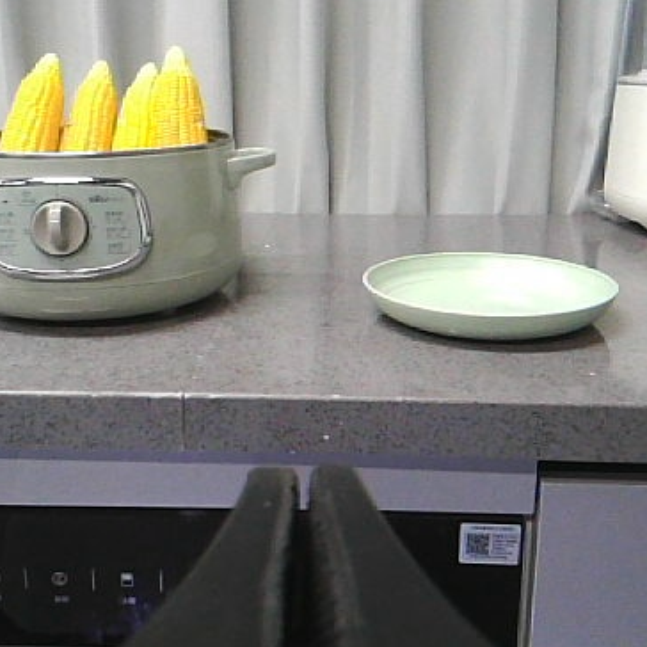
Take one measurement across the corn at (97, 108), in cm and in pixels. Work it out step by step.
Real size: about 4.1 cm
Opposite edges: (73, 103), (118, 113)
Size in the image = sqrt((118 - 73)^2 + (113 - 103)^2) = 46 px
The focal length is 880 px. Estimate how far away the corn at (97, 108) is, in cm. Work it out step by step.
Distance = focal length * real size / size in the image = 880 * 4.1 / 46 = 78.4 cm
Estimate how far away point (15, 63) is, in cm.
112.9
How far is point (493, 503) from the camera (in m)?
0.582
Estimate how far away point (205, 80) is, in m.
1.123
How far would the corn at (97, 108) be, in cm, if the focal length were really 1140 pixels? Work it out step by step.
Distance = focal length * real size / size in the image = 1140 * 4.1 / 46 = 101.6 cm
